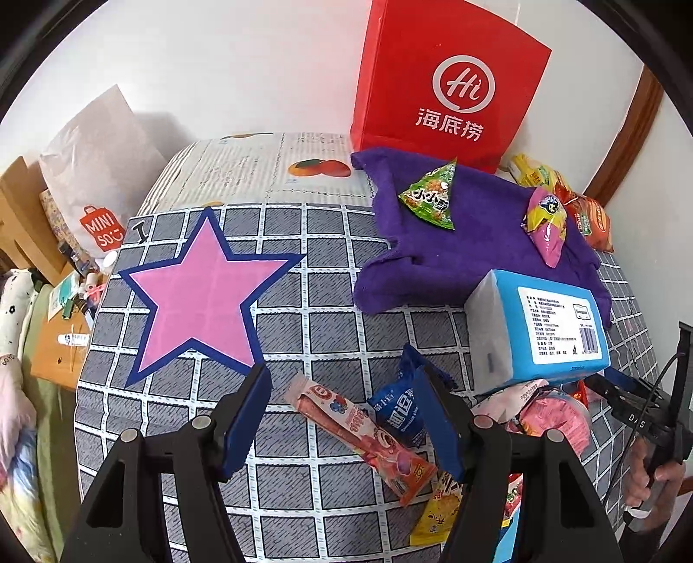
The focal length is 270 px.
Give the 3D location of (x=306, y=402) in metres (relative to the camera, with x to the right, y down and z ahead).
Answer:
(-0.020, 0.057, 0.143)

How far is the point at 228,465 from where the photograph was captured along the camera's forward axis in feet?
0.20

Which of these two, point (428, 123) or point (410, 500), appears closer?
point (410, 500)

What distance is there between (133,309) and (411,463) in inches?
10.22

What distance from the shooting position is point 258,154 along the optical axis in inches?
12.99

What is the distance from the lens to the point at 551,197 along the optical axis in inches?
10.48

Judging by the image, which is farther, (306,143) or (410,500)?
(306,143)

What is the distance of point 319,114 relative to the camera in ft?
1.17

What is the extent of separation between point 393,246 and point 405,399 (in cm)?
11.7

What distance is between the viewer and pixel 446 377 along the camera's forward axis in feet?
0.63

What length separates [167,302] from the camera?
200 mm

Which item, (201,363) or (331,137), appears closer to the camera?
(201,363)

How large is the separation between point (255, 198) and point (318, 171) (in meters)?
0.10

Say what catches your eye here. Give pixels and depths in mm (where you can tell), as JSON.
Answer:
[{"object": "purple cloth", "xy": [477, 251], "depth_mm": 270}, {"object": "grey checked cover", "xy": [329, 303], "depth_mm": 218}, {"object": "blue tissue pack", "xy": [550, 329], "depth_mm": 162}, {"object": "red paper bag", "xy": [451, 82]}, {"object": "blue packet", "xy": [396, 412], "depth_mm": 162}, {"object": "green triangular snack", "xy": [431, 197], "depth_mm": 258}]

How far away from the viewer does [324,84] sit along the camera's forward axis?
30.9 cm

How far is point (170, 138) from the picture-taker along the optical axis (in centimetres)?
33.3

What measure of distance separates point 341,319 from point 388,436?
0.10 m

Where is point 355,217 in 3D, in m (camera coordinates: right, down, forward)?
(0.015, -0.089, 0.272)
